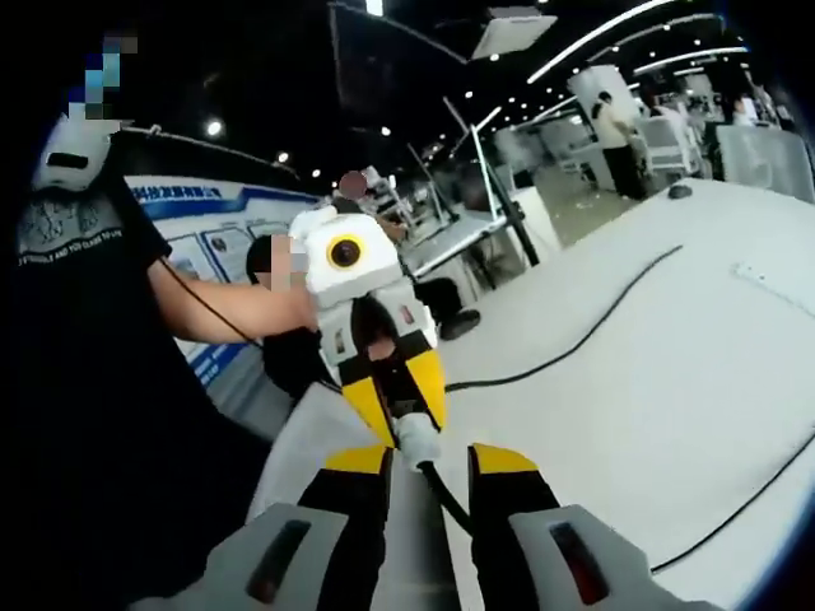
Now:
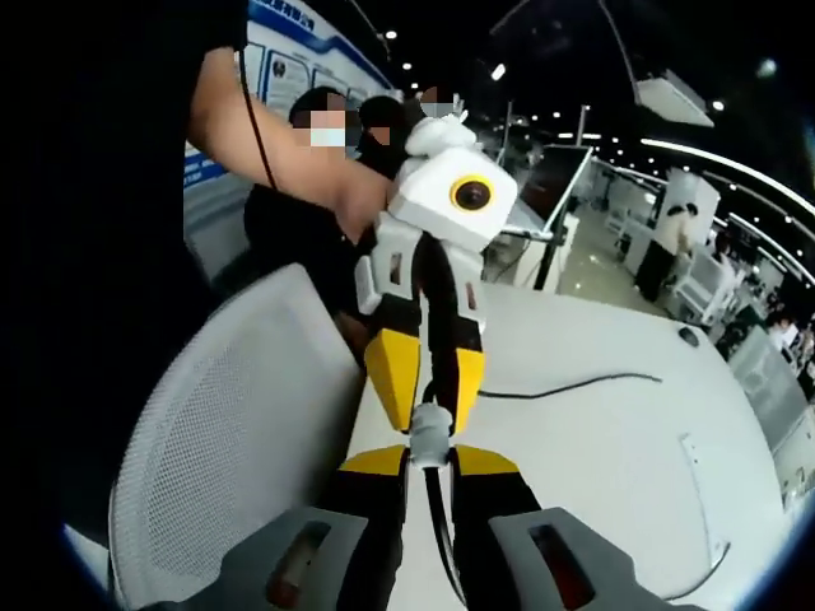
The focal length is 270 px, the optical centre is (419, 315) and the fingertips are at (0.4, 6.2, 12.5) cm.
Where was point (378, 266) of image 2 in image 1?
[328, 350]
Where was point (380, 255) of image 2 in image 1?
[326, 341]
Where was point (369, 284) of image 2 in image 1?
[328, 366]
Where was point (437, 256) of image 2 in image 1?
[372, 306]
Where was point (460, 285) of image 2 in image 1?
[395, 313]
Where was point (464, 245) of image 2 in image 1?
[380, 283]
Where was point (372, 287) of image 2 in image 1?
[329, 366]
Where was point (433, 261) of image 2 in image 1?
[371, 312]
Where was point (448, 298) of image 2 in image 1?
[388, 331]
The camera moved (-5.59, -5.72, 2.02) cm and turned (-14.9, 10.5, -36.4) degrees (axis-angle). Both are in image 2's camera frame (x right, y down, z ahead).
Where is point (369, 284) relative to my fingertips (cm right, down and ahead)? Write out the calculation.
Match in image 1: (328, 366)
Lens distortion: small
Corrected for the turn = (328, 366) rotated by (14.9, -10.5, 36.4) degrees = (278, 214)
Shift in x = 278 − 369 = -91 px
Pixels from centre = 278 − 419 = -141 px
Depth = (focal length × move right − pixels from centre × move ahead) / shift = (270 × (-5.59) − (-141) × 2.02) / (-91) = (-1509.3 − (-284.82)) / (-91) = -1224.48 / (-91) = 13.5 cm
Right of the camera = (x − centre x) × depth / focal length = (369 − 419) × 13.5 / 270 = -2.5 cm
Down from the camera = (y − centre y) × depth / focal length = (284 − 315) × 13.5 / 270 = -1.6 cm
From the fingertips = (right, down, depth) − fingertips = (-2.5, -1.6, 13.5) − (0.4, 6.2, 12.5) = (-2.9, -7.8, 1.0) cm
If I closed now, would that point be between the fingertips? no
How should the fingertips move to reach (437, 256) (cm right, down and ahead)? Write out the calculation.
Match in image 1: (372, 306)
Lens distortion: small
Corrected for the turn = (372, 306) rotated by (14.9, -10.5, 36.4) degrees = (357, 190)
Shift in x = 357 − 437 = -80 px
Pixels from centre = 357 − 419 = -62 px
Depth = (focal length × move right − pixels from centre × move ahead) / shift = (270 × (-5.59) − (-62) × 2.02) / (-80) = (-1509.3 − (-125.24)) / (-80) = -1384.06 / (-80) = 17.3 cm
Right of the camera = (x − centre x) × depth / focal length = (437 − 419) × 17.3 / 270 = 1.2 cm
Down from the camera = (y − centre y) × depth / focal length = (256 − 315) × 17.3 / 270 = -3.8 cm
From the fingertips = (right, down, depth) − fingertips = (1.2, -3.8, 17.3) − (0.4, 6.2, 12.5) = (0.8, -10.0, 4.8) cm
If I closed now, would that point be between the fingertips? no
